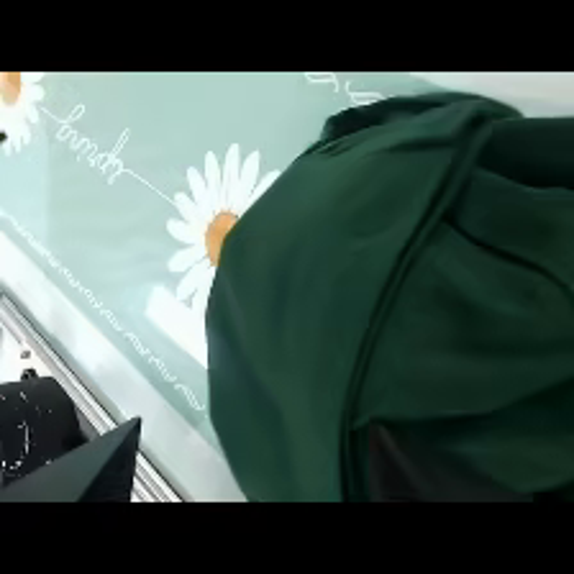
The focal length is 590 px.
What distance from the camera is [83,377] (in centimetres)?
54.1

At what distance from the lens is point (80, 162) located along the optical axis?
1.652 ft

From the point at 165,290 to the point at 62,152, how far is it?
0.179 metres

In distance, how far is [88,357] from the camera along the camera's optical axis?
1.741 ft

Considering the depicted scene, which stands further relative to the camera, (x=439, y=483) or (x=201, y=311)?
(x=201, y=311)

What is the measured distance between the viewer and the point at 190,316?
42.7 centimetres

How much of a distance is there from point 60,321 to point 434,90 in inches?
15.86

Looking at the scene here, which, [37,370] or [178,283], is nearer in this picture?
[178,283]

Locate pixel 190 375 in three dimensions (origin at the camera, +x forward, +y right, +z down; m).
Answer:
(0.435, -0.043, 0.042)

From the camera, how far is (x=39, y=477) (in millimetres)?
143

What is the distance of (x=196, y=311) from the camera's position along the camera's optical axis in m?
0.423

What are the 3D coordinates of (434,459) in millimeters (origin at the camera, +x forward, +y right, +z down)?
(156, 49, 38)

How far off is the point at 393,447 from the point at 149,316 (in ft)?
1.042

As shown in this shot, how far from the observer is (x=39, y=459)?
514mm

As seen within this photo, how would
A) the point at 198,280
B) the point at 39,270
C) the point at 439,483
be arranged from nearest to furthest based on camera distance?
the point at 439,483 < the point at 198,280 < the point at 39,270

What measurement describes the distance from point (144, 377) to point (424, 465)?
0.347 m

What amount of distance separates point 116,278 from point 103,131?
0.118 meters

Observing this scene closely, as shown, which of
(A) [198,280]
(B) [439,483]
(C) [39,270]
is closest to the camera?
(B) [439,483]

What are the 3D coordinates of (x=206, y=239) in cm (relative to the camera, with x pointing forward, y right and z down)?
(40.6, -3.0, -5.5)

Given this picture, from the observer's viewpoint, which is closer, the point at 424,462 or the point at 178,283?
the point at 424,462

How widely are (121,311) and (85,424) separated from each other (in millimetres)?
124

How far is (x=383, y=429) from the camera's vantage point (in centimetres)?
18.2

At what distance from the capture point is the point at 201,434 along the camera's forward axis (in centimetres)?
43.5
